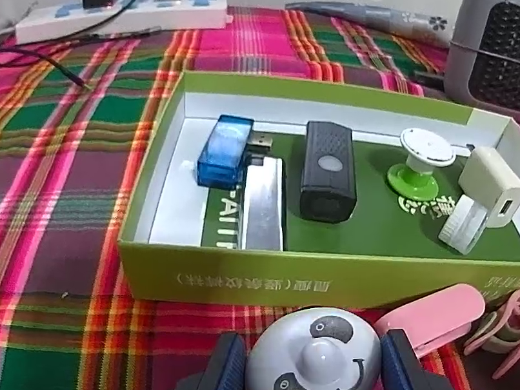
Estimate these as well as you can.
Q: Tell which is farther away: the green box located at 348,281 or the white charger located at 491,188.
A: white charger
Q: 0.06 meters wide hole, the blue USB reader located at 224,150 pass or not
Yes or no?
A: Yes
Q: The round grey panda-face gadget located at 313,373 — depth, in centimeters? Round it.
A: 11
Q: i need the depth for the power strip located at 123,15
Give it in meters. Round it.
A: 0.35
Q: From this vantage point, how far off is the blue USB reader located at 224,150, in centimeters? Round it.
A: 21
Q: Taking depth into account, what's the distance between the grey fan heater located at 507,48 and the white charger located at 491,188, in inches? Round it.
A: 7
